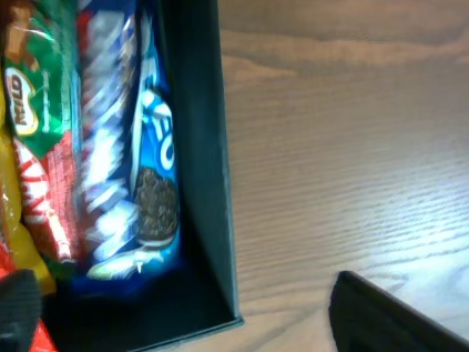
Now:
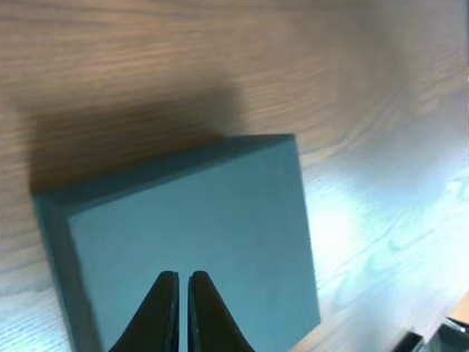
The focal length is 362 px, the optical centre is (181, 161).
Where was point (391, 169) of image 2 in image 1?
out of view
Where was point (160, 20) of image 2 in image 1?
out of view
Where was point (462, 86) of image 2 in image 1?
out of view
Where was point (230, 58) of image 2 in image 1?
out of view
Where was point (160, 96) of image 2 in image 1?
out of view
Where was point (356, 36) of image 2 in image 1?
out of view
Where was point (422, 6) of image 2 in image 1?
out of view
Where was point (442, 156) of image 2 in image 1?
out of view
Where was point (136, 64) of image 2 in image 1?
out of view
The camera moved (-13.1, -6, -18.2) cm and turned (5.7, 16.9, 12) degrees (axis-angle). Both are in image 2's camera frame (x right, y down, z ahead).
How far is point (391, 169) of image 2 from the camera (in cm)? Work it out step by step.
In image 1: out of view, so can't triangulate
Estimated depth ~ 58.4 cm
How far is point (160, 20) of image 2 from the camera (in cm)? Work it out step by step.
In image 1: out of view, so can't triangulate
Estimated depth ~ 32.2 cm
